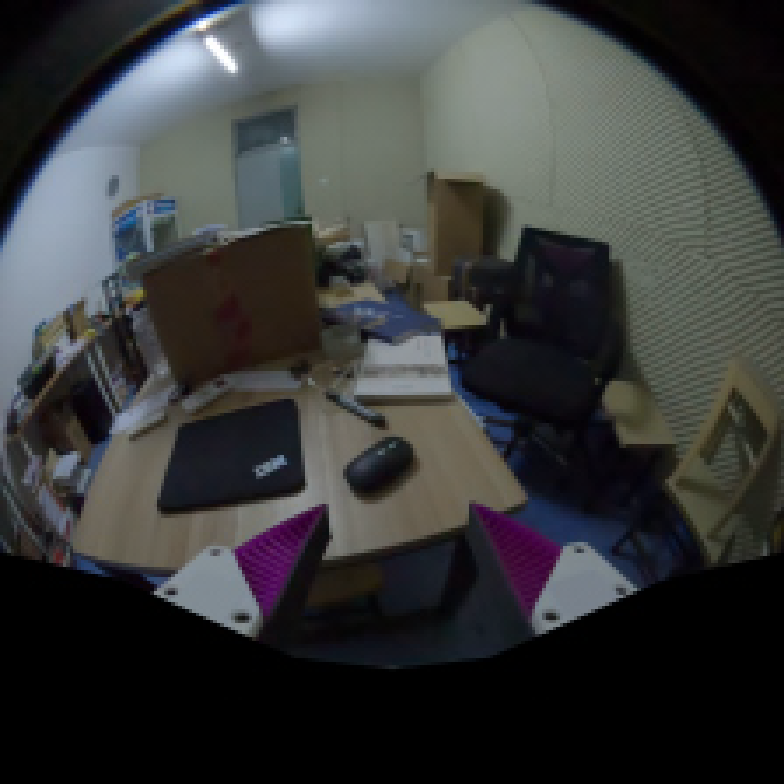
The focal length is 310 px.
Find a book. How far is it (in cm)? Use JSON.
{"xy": [418, 369], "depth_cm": 58.7}
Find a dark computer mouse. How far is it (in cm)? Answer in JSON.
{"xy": [383, 463], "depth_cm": 37.9}
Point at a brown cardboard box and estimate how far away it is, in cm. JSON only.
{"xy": [250, 299], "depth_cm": 60.7}
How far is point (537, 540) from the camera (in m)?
0.108
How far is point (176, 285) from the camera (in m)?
0.519
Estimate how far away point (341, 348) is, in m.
0.672
